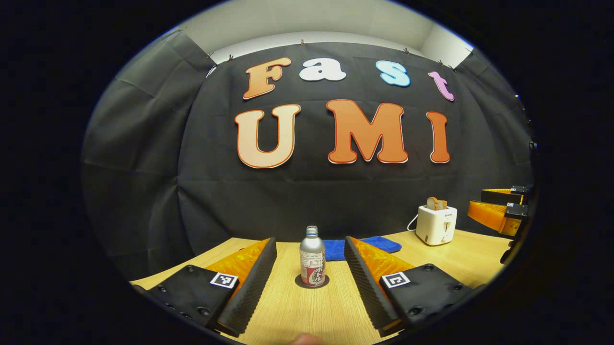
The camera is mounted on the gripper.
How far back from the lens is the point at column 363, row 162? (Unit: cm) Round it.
60cm
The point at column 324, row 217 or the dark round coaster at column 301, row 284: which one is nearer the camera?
the dark round coaster at column 301, row 284
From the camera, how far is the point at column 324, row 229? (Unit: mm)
606mm
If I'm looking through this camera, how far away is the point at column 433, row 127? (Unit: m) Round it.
0.55m
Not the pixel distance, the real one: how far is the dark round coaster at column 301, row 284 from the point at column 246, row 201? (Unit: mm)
445mm
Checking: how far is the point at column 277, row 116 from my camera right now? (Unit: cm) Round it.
63cm
